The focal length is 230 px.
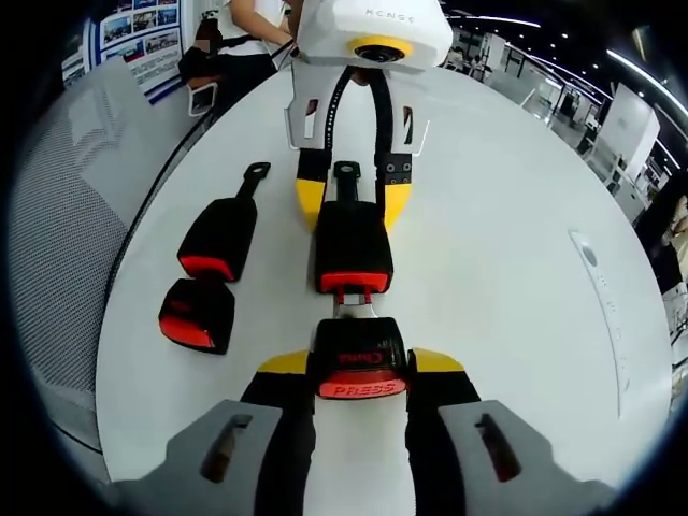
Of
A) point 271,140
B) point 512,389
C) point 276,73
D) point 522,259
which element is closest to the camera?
point 512,389

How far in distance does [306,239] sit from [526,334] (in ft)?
0.67

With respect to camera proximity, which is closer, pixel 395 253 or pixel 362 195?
pixel 395 253

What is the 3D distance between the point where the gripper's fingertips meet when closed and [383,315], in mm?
39

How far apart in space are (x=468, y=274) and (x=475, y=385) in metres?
0.09

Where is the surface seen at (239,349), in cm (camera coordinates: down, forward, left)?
(6.1, 13.0, 7.4)

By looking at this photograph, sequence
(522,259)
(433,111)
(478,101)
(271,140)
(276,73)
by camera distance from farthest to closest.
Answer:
(276,73), (478,101), (433,111), (271,140), (522,259)

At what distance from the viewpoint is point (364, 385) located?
0.10 metres

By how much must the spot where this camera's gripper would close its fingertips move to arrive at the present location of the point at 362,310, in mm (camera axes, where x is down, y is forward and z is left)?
(-27, 24, -4)

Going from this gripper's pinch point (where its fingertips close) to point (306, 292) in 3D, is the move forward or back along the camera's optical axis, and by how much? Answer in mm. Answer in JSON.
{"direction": "forward", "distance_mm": 32}

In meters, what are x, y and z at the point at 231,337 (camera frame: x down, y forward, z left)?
(0.054, 0.134, 0.082)

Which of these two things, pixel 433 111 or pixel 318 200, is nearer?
pixel 318 200

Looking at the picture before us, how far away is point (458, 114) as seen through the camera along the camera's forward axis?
0.42m

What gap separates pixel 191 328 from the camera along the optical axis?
109mm

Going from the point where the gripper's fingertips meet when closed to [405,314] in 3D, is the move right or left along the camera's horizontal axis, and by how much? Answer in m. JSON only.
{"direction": "right", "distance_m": 0.034}

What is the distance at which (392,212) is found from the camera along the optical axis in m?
0.17

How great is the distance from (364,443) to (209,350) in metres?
0.11

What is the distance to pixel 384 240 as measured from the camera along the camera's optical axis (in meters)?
0.15

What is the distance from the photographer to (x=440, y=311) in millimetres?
155

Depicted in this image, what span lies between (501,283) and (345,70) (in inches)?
8.21

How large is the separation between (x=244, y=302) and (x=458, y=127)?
1.509ft

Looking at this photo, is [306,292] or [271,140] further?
[271,140]

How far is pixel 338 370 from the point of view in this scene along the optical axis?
0.11m

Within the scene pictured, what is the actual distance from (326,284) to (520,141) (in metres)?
0.60

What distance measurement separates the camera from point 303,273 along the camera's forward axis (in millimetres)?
167

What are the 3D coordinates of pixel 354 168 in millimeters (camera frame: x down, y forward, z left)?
(-94, 229, -3)

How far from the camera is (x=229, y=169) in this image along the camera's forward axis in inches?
9.57
